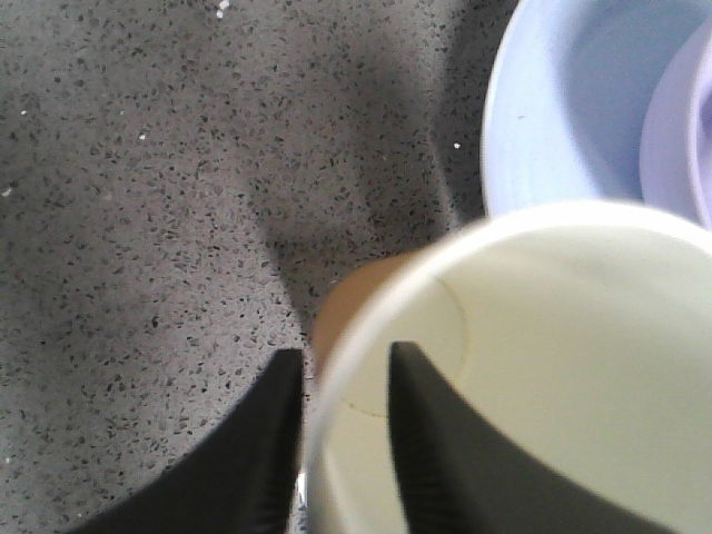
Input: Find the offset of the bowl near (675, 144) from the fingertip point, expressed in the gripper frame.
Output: 10.4 cm to the right, 3.8 cm up, 7.0 cm forward
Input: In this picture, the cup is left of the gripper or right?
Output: Right
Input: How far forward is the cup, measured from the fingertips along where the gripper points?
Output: About 2.2 cm
